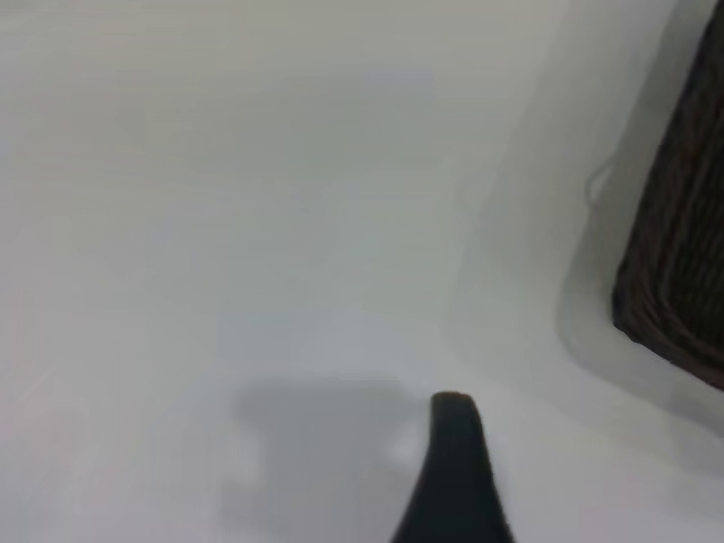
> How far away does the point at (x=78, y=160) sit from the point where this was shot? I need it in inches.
17.7 inches
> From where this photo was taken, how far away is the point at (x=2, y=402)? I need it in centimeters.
41.6 centimeters
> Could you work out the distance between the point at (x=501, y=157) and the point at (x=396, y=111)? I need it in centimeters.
7.5 centimeters
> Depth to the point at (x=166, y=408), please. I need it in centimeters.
41.6 centimeters
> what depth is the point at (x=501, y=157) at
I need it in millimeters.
450 millimeters
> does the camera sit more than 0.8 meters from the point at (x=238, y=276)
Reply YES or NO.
NO
